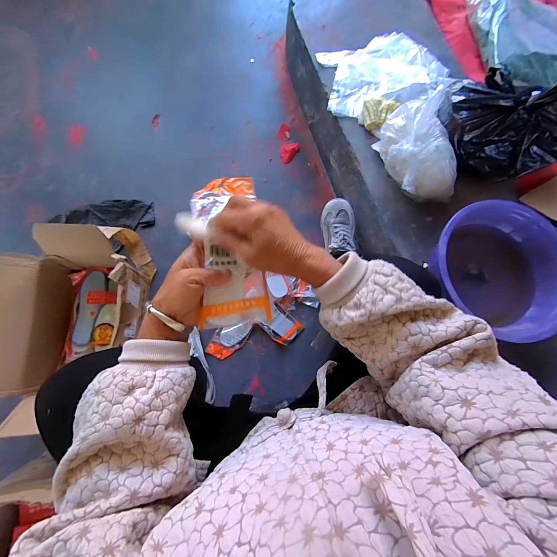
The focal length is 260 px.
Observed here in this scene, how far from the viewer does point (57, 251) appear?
0.561 meters

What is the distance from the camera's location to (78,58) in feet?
3.016

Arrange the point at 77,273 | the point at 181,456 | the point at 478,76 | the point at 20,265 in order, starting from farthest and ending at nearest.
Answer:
the point at 478,76 → the point at 77,273 → the point at 20,265 → the point at 181,456

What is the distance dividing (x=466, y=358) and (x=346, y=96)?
2.374 feet

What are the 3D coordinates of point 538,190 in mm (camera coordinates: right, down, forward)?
(694, -236, 708)

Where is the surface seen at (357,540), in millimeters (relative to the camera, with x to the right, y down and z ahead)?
(46, 153, 154)

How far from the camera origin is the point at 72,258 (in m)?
0.584

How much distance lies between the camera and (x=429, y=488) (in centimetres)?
16.5

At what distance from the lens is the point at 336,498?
17.7 centimetres

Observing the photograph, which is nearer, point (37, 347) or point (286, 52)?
point (37, 347)

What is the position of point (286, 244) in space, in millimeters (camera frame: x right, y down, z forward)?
(8, -36, 276)

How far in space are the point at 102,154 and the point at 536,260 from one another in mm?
1202

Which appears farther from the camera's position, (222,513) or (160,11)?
(160,11)

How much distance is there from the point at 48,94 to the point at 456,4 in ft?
4.367

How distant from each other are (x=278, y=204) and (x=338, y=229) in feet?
0.786

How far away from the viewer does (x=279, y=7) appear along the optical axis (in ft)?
3.275

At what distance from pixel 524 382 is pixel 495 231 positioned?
497mm

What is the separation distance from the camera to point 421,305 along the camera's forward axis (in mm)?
264

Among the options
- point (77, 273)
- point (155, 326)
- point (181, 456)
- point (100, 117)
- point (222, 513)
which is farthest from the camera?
point (100, 117)

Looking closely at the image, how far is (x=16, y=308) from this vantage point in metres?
0.506

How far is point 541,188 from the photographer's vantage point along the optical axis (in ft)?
2.311

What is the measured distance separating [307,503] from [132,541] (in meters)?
0.156
